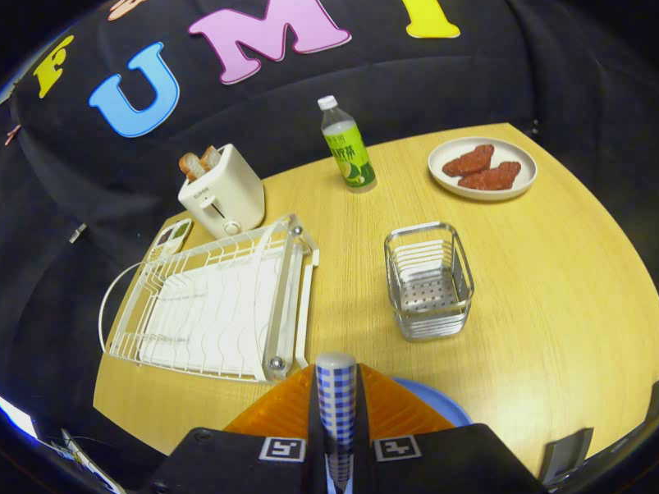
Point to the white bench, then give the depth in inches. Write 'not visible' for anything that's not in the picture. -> not visible
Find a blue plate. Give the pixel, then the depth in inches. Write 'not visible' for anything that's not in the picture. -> 441,400, 7.5 inches
